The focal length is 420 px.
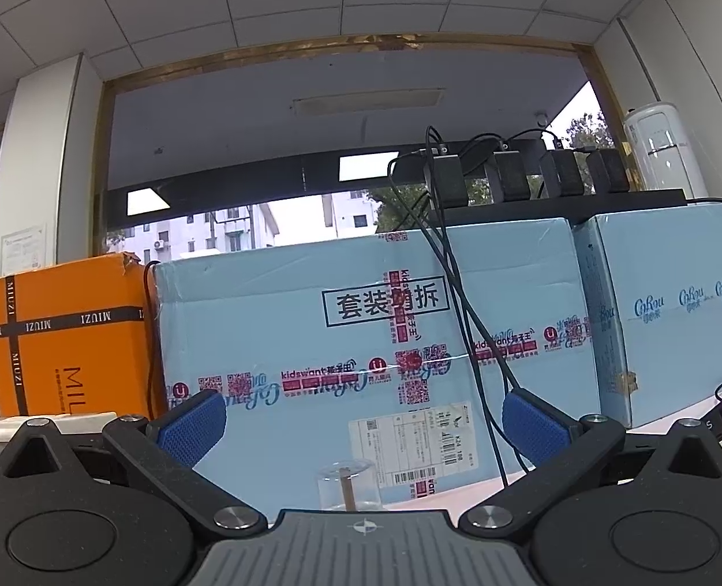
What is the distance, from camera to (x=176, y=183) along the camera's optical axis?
3851mm

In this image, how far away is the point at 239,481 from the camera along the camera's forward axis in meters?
0.399

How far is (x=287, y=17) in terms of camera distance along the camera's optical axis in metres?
2.068

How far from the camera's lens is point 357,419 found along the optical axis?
1.401 ft

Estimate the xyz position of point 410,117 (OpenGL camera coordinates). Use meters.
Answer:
(0.436, 1.537, -3.559)

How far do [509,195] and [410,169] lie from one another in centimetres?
382.6

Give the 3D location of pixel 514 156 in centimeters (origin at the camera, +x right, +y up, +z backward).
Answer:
(20.2, 17.9, -52.3)

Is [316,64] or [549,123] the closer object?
[316,64]

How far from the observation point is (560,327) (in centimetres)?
46.9

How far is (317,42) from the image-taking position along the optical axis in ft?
7.735

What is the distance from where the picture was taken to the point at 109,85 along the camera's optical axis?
2191 mm

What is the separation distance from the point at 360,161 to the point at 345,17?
6.448ft

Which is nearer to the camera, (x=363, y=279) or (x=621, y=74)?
(x=363, y=279)

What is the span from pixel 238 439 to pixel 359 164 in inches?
155.49

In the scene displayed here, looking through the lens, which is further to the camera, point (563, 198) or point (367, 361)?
point (563, 198)

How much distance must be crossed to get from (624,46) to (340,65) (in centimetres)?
201.8

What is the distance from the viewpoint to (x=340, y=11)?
82.76 inches
